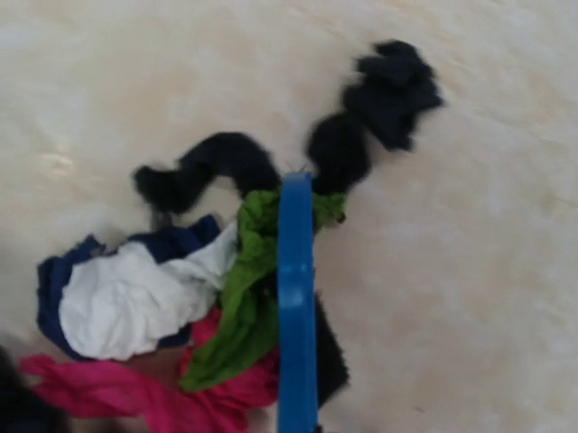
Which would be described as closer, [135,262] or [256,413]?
[135,262]

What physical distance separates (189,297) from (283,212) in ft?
0.173

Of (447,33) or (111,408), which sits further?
(447,33)

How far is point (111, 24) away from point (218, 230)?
0.101 metres

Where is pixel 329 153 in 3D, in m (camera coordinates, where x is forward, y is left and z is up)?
(0.209, -0.020, 0.029)

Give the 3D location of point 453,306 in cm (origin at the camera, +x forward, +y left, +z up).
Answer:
(23.3, -9.0, -4.7)

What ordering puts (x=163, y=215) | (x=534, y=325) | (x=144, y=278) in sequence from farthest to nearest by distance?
1. (x=534, y=325)
2. (x=163, y=215)
3. (x=144, y=278)

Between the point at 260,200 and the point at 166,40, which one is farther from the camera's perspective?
the point at 166,40

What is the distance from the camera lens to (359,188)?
0.221 metres

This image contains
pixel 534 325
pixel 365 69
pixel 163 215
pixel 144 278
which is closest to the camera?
pixel 144 278

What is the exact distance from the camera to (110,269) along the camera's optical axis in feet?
0.501

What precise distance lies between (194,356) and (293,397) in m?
0.051

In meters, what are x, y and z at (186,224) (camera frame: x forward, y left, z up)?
(0.187, 0.040, -0.003)

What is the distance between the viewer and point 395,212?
0.743 feet

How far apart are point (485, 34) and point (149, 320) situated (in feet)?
0.862

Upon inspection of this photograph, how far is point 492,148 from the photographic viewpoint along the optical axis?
10.23 inches

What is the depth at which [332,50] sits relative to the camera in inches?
8.85

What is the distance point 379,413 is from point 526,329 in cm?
11.1

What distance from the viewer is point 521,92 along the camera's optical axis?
278 mm

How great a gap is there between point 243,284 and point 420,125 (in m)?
0.141

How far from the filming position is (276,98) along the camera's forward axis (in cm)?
21.0

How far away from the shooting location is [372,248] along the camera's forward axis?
219 mm

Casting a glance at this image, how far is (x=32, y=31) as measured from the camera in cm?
17.1
